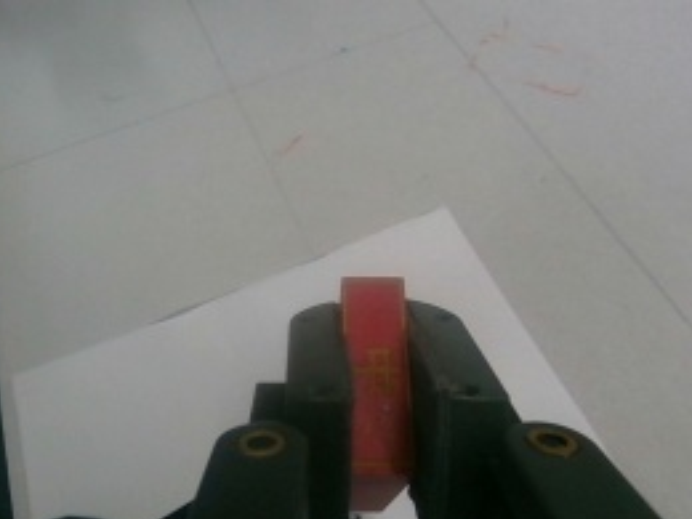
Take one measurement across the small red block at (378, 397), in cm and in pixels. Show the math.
Actual size ≈ 4.0 cm
Edge pixels: (372, 279), (385, 507)
Size in the image = √((385 − 372)² + (507 − 279)²) = 228 px
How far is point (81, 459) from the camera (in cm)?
16.4
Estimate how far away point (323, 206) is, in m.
0.20
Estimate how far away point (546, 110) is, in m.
0.21
